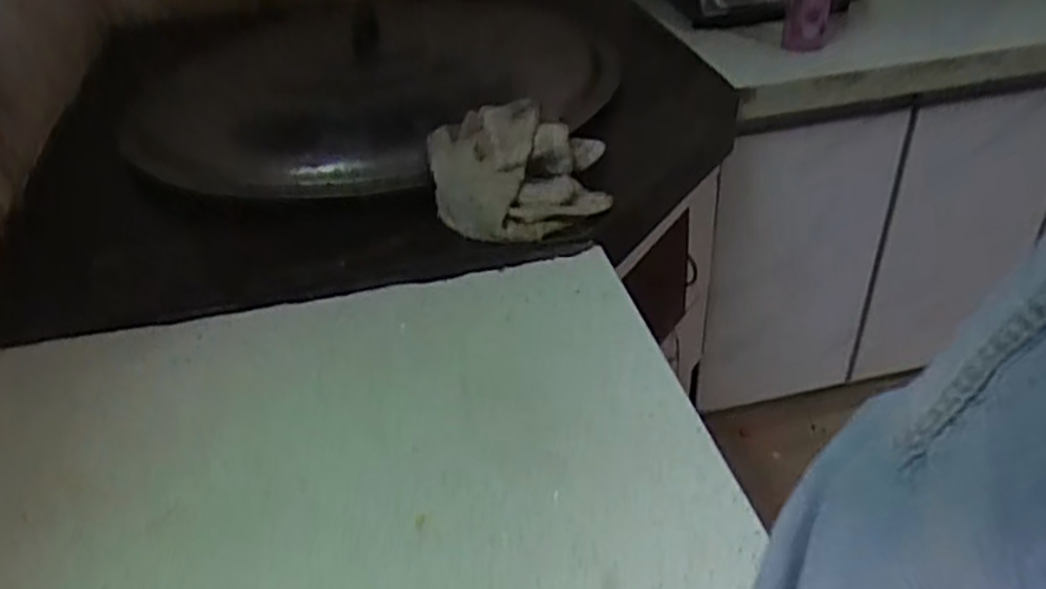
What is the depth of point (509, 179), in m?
0.818
